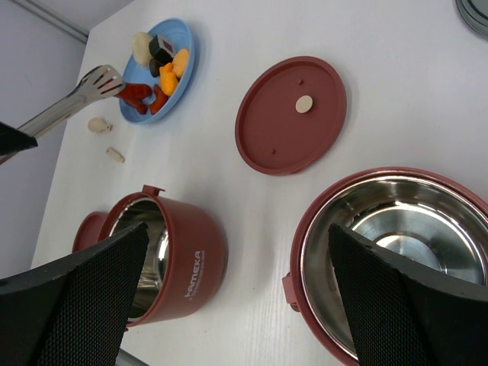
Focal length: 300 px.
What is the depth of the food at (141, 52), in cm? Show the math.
Actual size ≈ 5.8 cm
Opposite edges: (141, 32), (141, 65)
Apparent size = 65 - 32 = 33 px
Distance from the camera = focal length · actual size / apparent size = 300 · 5.8 / 33 = 52.7 cm
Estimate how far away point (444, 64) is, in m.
0.269
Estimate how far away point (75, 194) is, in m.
0.653
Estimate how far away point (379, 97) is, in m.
0.299
